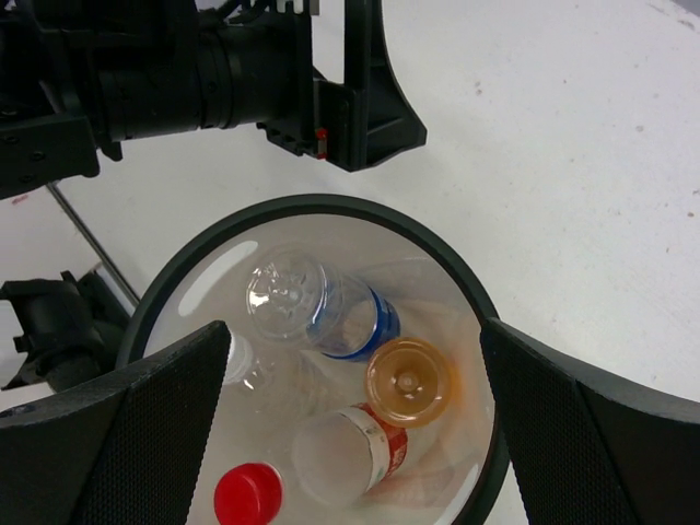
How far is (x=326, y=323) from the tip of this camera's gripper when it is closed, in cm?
11.0

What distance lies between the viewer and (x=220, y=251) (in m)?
0.237

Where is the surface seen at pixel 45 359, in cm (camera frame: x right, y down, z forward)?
(-25.0, 7.2, 34.0)

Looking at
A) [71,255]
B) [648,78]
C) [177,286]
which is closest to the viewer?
[177,286]

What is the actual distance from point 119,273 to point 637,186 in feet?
1.923

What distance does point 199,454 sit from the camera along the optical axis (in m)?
0.122

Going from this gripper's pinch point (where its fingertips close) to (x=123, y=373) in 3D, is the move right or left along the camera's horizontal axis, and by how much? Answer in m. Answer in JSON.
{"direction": "left", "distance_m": 0.052}

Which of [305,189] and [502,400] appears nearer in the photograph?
[502,400]

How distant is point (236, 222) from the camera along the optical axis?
23.1 centimetres

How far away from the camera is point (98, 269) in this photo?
506mm

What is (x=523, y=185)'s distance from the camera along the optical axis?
0.467m

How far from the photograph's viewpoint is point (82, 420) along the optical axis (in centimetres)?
7.1

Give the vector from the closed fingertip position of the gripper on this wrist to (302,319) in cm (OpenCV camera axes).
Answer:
(-3.1, 1.1, 9.8)

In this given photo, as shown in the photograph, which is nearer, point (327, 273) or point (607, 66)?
point (327, 273)

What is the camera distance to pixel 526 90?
0.496 meters

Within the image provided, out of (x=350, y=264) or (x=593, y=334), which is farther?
(x=593, y=334)

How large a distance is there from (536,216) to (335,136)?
0.280m

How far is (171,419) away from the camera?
103 mm

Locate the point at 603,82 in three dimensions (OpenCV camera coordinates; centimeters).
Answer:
(27.9, -21.3, 48.6)

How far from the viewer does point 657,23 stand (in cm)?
49.6

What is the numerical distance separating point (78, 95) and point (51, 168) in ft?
0.120

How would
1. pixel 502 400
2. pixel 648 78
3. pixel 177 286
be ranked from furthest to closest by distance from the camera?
pixel 648 78, pixel 177 286, pixel 502 400

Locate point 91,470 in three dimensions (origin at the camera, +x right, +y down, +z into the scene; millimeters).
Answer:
(-46, 34, 73)

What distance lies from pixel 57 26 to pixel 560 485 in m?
0.240

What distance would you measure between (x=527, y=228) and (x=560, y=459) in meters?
0.398

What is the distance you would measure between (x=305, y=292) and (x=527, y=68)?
0.422 metres

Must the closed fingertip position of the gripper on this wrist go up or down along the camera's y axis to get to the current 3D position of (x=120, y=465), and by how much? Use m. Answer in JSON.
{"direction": "down", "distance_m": 0.020}
